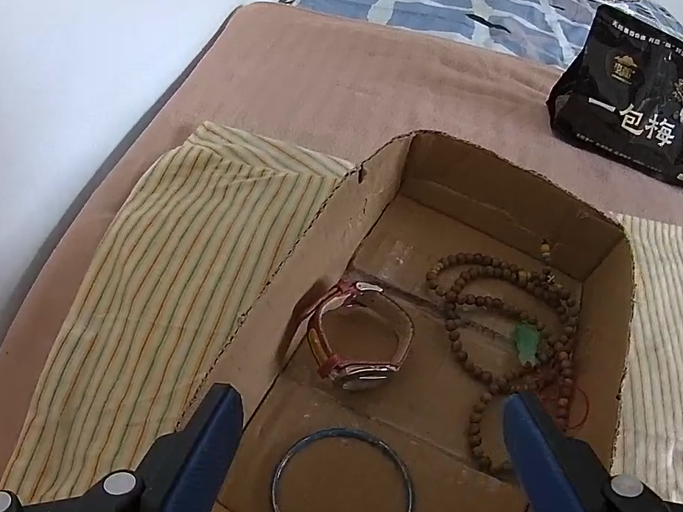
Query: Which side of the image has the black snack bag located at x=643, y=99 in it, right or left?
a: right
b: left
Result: a
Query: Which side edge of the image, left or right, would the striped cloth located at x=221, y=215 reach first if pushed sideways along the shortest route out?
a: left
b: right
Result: a
